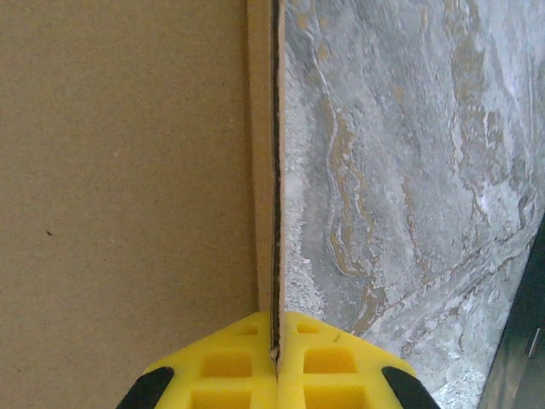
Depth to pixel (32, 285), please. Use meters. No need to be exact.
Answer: 0.11
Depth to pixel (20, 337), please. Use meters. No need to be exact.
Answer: 0.11
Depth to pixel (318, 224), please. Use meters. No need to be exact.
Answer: 0.16
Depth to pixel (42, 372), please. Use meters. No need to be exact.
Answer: 0.12
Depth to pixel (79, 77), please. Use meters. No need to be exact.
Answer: 0.10
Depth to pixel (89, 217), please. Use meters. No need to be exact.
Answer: 0.11
